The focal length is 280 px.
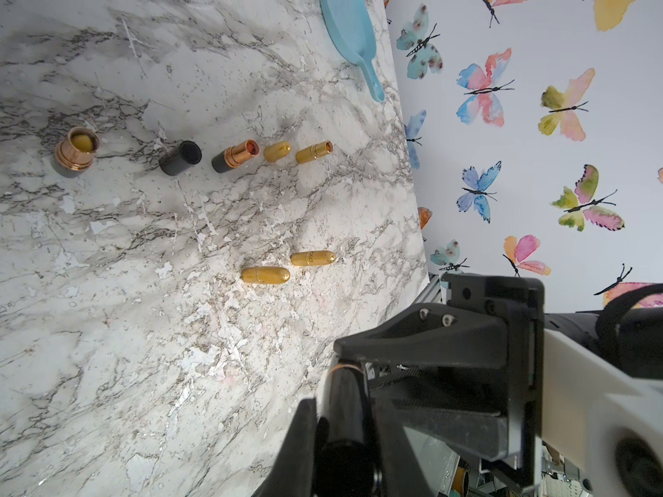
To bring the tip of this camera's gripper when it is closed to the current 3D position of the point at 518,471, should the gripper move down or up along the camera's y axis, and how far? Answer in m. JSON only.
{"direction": "down", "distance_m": 0.044}

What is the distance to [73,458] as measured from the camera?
0.712 ft

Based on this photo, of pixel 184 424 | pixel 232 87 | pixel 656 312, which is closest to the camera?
pixel 656 312

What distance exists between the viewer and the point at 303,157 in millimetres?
405

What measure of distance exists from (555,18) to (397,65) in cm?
33.3

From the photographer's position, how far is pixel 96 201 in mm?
237

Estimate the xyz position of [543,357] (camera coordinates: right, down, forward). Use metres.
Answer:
(0.097, 0.047, 0.124)

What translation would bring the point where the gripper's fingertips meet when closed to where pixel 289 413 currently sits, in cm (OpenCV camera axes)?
(-5.9, 15.9, 28.4)

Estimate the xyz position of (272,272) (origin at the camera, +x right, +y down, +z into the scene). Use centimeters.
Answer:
(-6.3, 2.5, 30.3)

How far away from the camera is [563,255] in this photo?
0.634 metres

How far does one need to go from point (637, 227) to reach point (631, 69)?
11.05 inches

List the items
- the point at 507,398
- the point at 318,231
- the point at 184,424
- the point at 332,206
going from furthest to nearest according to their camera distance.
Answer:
the point at 332,206 → the point at 318,231 → the point at 184,424 → the point at 507,398

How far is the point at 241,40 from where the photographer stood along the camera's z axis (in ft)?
1.157

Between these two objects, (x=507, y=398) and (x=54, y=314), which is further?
(x=54, y=314)

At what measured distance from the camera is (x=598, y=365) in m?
0.099

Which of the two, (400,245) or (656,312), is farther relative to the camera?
(400,245)

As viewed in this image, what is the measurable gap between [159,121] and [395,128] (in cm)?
52.2

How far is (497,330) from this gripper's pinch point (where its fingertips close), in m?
0.079

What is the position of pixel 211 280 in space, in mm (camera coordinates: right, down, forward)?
(-131, 33, 307)

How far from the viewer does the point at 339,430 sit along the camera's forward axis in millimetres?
74

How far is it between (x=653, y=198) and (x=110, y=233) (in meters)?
0.860

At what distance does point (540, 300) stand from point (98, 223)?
0.315m

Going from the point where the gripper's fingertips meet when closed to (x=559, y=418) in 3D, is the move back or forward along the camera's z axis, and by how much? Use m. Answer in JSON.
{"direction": "forward", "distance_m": 0.020}

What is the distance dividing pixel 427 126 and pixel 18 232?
776 millimetres

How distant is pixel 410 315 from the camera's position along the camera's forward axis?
0.493ft

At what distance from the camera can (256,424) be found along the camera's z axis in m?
0.338
